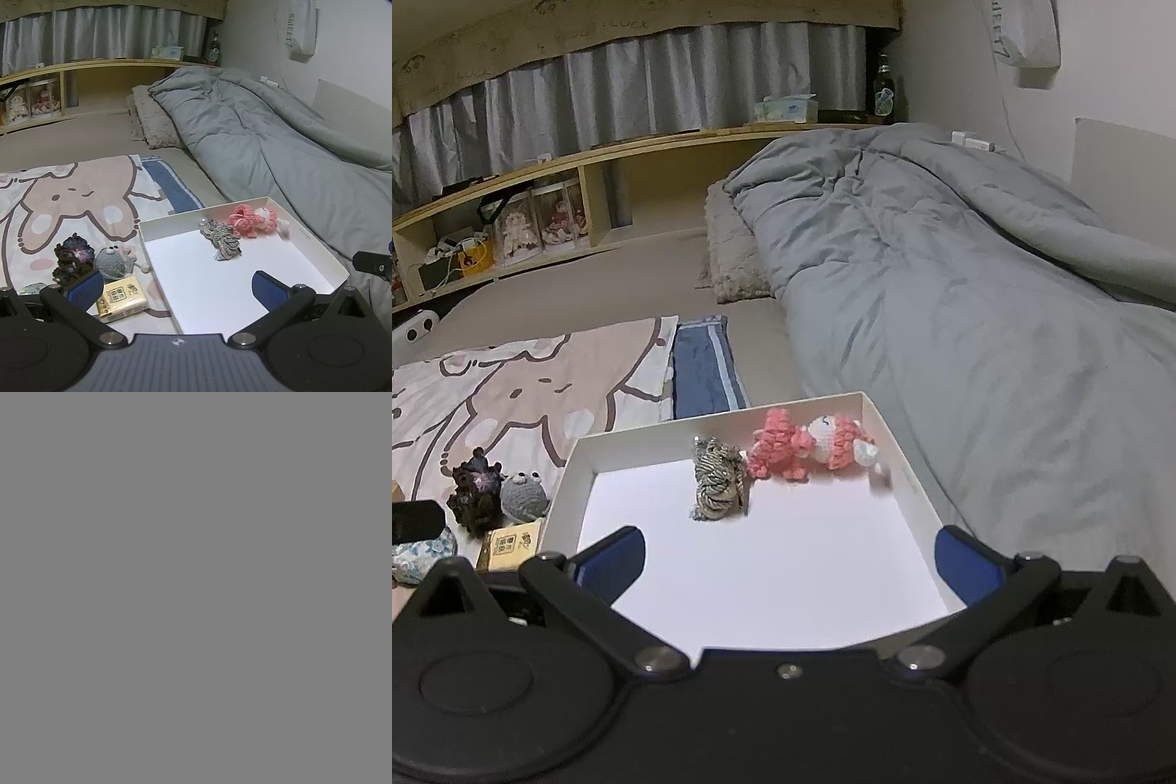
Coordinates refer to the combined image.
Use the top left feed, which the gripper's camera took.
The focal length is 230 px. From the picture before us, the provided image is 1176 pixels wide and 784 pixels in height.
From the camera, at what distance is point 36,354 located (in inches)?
1.46

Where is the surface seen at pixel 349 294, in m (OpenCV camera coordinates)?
(0.071, 0.041, 0.077)

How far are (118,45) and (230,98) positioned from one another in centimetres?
84.5

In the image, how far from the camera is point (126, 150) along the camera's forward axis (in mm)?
796

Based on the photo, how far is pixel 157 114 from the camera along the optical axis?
33.87 inches

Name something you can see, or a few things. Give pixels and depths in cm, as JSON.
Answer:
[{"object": "pillow", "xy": [154, 127], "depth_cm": 84.4}, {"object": "grey duvet", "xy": [268, 144], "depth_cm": 61.9}, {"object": "cartoon-print blanket", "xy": [42, 198], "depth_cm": 46.5}, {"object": "yellow tissue pack", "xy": [122, 295], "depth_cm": 28.7}, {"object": "grey crochet toy", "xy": [113, 260], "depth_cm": 32.4}, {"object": "pink crochet toy", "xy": [254, 220], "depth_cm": 44.1}]

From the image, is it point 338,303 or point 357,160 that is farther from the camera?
point 357,160

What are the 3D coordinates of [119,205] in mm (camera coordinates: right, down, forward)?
(-173, 20, 490)

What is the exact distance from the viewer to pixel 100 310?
26.2 centimetres

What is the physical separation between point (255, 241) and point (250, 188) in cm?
16.3

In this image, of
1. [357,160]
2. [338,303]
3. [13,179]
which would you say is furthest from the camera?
[357,160]

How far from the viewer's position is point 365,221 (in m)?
0.362

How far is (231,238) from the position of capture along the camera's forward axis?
40.1 centimetres

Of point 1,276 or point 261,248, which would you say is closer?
point 1,276

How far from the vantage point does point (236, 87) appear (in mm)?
878

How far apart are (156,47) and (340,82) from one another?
1000 millimetres

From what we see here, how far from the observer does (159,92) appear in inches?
33.02

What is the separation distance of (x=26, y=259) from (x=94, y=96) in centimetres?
118.3
